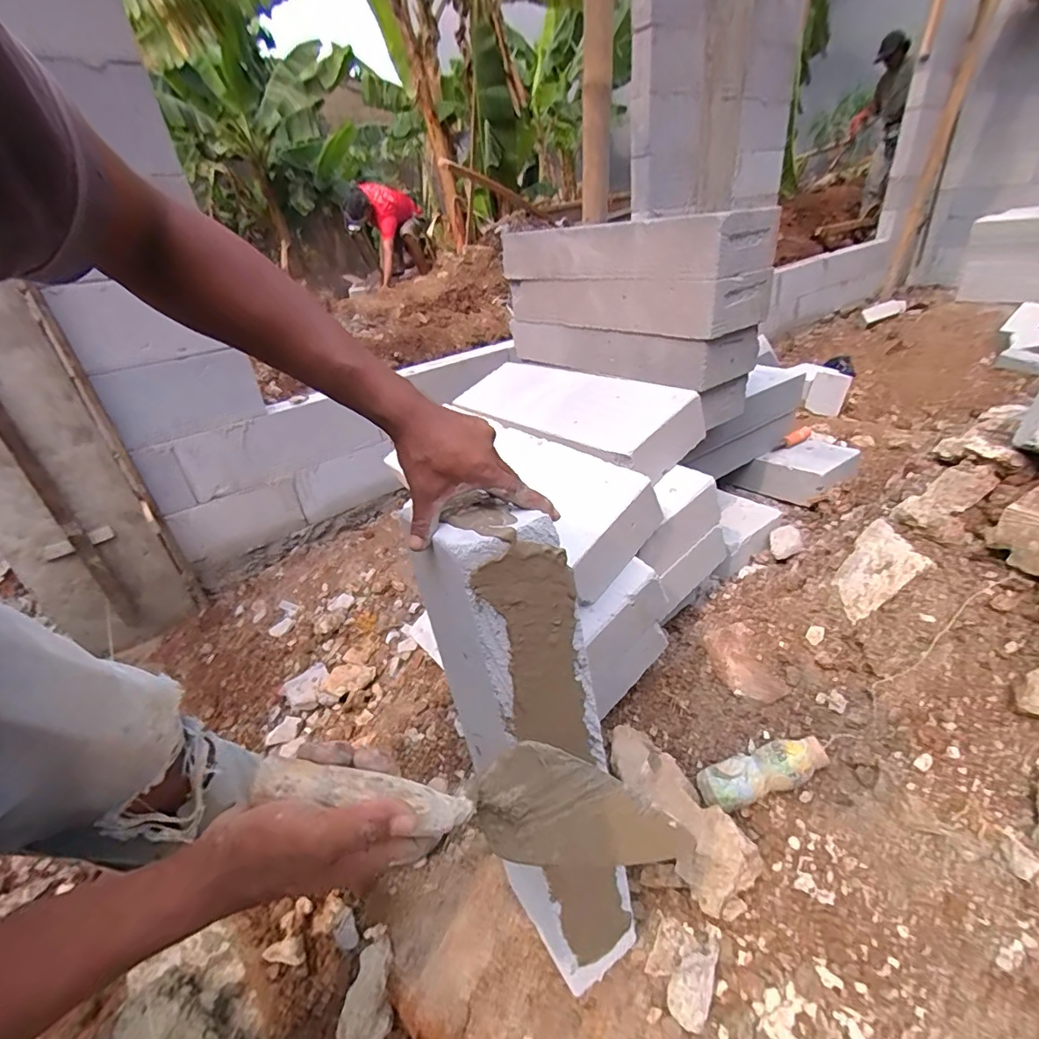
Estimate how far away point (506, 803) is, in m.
0.329
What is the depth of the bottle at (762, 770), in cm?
71.6
